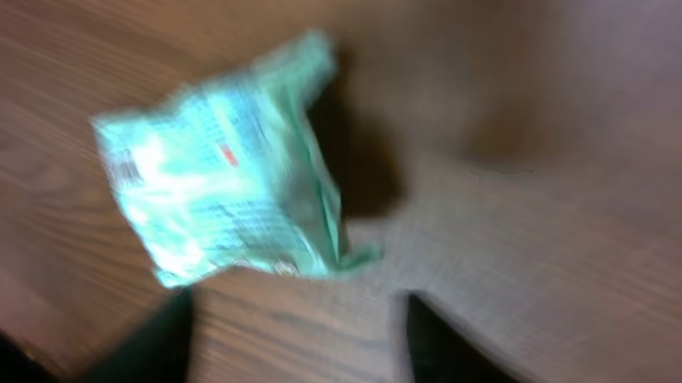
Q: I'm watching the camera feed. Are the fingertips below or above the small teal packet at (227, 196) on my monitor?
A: below
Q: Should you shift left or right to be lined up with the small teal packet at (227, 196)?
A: left
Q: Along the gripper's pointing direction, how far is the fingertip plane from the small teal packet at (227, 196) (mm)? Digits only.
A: 38
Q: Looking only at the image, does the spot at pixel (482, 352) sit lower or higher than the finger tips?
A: lower
